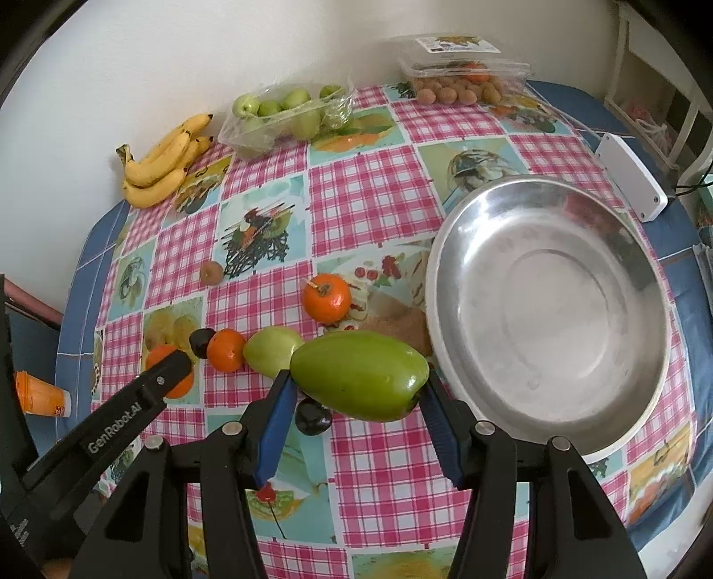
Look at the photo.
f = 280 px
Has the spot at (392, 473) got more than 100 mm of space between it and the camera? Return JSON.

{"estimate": true}

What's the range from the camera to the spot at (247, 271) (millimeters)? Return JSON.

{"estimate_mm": 254}

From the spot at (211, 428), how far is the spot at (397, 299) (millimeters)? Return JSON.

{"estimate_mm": 200}

